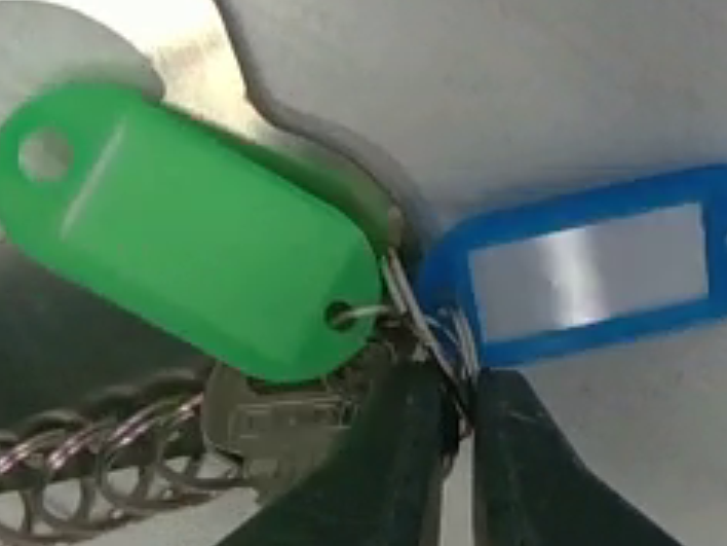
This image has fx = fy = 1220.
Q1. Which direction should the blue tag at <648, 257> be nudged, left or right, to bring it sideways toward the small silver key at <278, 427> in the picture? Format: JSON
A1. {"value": "left"}

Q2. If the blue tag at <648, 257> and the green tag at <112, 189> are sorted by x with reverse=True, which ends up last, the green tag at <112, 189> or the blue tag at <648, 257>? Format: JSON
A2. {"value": "the green tag"}

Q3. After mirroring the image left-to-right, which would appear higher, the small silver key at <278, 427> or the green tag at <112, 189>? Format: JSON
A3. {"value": "the green tag"}

